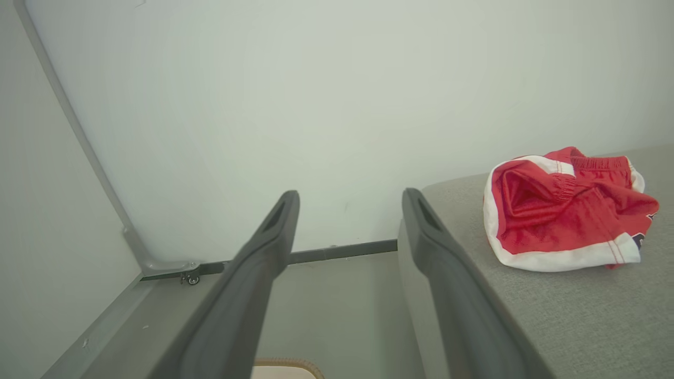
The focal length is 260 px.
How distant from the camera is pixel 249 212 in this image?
88.8 centimetres

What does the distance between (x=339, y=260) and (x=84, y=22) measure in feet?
3.312

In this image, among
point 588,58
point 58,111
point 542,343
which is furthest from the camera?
point 58,111

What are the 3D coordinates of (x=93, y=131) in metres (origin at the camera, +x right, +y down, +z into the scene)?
(-0.761, -0.243, 0.787)

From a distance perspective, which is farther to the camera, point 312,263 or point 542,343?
point 312,263

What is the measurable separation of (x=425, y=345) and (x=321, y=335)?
39.4cm

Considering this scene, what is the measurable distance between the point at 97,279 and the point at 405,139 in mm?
1018

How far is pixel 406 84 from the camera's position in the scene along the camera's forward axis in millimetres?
682

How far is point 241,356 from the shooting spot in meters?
0.064

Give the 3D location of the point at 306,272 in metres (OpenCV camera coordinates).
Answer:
(-0.112, 0.223, 0.920)

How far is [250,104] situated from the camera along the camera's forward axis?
73.1cm

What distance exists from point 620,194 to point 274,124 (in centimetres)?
72.3

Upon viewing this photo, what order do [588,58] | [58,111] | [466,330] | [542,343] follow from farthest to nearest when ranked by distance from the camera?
[58,111] > [588,58] > [542,343] > [466,330]

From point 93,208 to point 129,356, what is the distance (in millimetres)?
468

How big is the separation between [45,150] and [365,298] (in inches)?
39.33

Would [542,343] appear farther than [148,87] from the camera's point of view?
No

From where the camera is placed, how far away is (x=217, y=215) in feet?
2.949

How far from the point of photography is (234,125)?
2.489 ft

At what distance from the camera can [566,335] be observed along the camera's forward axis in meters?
0.223

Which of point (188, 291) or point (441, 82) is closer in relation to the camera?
point (441, 82)

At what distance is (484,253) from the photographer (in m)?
0.331

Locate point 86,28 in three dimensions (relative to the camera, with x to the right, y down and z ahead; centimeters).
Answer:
(-67.5, -48.6, 65.9)

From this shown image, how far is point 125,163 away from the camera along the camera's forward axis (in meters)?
0.828
